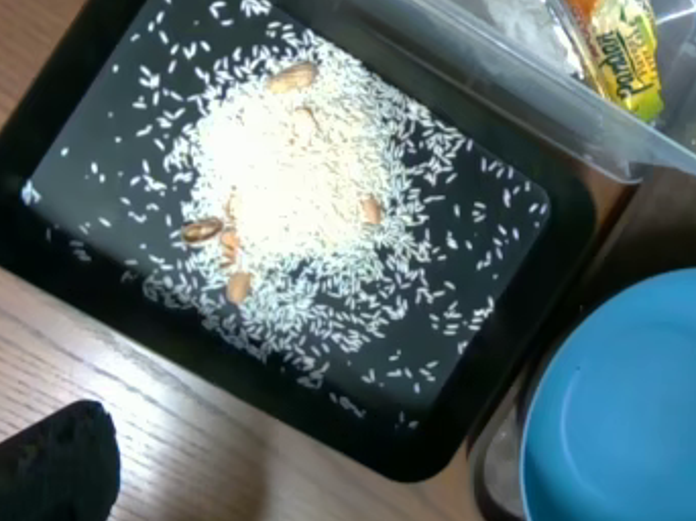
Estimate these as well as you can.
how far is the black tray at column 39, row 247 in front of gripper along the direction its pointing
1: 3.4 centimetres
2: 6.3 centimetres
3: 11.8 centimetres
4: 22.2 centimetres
4

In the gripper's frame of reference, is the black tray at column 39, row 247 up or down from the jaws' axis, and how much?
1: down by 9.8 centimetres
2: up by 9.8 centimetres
1

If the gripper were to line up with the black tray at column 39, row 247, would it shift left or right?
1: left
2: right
1

